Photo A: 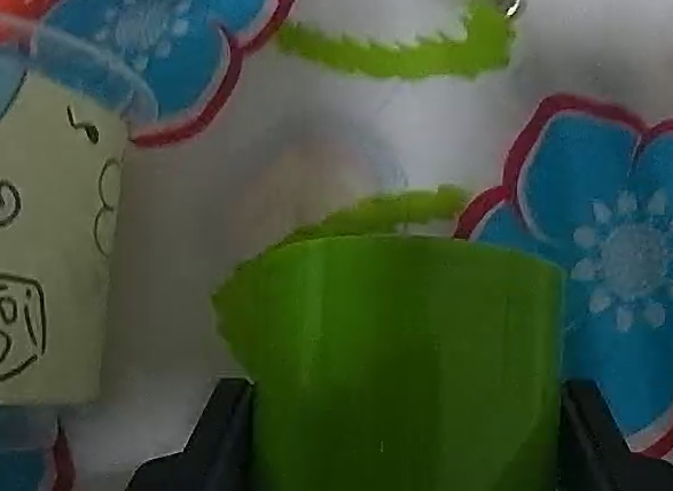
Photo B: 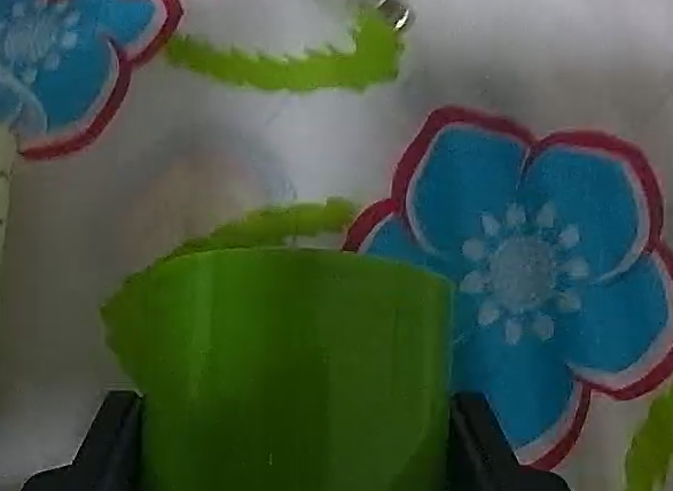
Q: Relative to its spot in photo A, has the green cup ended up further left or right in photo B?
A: Left.
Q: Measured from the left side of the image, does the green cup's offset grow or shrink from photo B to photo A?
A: Grow.
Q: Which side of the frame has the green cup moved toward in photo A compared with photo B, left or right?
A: Right.
